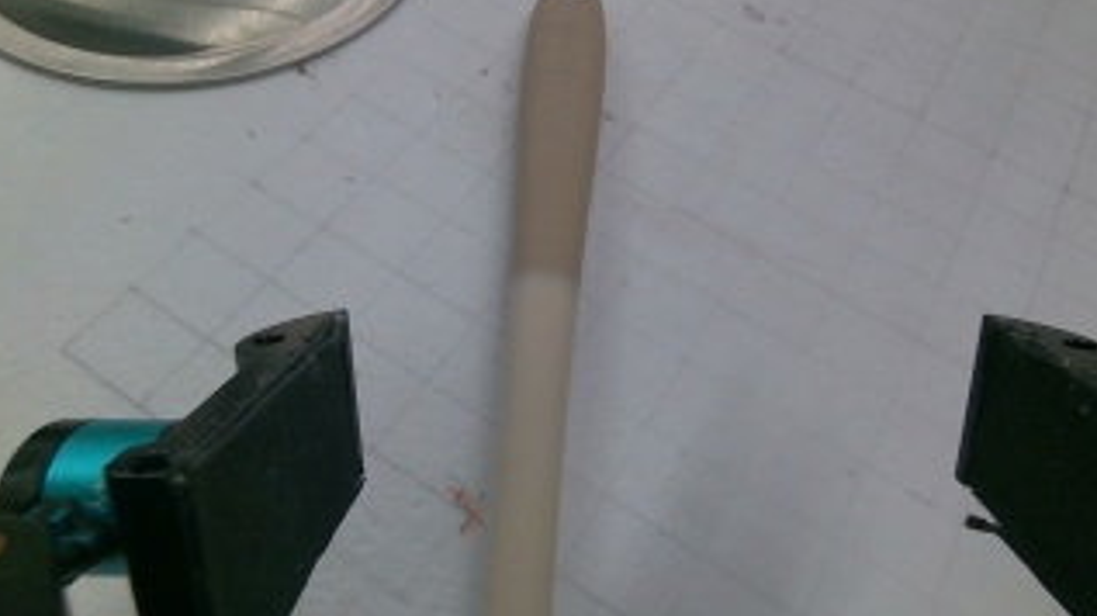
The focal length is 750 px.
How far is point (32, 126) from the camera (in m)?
0.194
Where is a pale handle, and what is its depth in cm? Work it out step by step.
Pixel: (562, 95)
Opposite edges: (508, 348), (570, 352)
Apparent size = √((570 − 508)² + (352 − 348)²) = 62 px
True size ≈ 1.5 cm
Depth = focal length × true size ÷ apparent size = 750 × 1.5 ÷ 62 = 18.1 cm
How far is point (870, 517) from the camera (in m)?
0.166
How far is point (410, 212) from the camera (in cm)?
19.3
